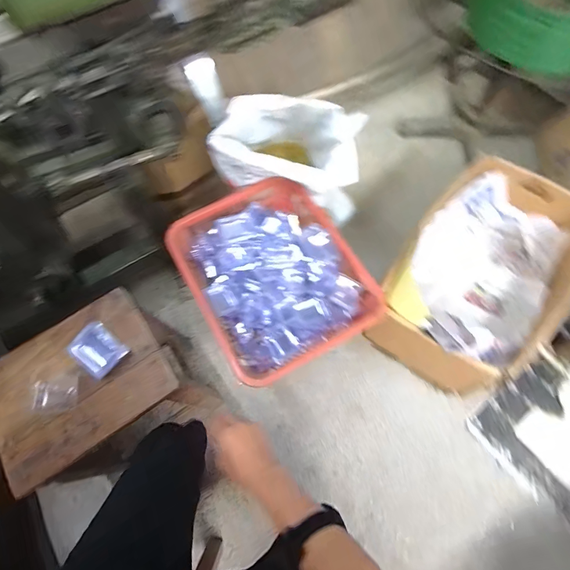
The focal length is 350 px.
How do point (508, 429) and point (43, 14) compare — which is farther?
point (508, 429)

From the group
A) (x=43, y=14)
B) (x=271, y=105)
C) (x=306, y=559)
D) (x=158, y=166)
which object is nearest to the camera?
(x=306, y=559)

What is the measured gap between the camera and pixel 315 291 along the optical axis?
86.1cm

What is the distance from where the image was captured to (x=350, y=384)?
1.093m

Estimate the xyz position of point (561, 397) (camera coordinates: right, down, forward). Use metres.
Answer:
(0.881, 0.359, 1.103)

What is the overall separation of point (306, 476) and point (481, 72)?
65.34 inches

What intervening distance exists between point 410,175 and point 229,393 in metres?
1.135

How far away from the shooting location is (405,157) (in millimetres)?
1472

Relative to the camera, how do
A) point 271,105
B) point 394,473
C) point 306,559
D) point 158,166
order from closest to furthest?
point 306,559 → point 271,105 → point 394,473 → point 158,166

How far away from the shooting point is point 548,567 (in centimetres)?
105.2

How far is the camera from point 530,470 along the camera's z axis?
1.037m

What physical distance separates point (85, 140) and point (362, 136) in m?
1.093

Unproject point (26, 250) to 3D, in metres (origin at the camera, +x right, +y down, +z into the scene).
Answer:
(-0.618, -0.083, 0.826)

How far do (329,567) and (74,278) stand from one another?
926mm

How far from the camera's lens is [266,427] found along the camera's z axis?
1.074 m

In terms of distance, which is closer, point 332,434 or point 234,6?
point 234,6

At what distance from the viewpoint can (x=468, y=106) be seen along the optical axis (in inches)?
57.47

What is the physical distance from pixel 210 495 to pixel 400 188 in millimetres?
1315

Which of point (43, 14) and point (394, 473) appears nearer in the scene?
point (43, 14)

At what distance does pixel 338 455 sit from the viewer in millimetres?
1042

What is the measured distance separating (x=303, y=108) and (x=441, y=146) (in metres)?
0.867

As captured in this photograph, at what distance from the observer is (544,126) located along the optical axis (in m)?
1.362

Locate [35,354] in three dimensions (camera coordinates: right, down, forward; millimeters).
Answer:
(-487, 135, 673)
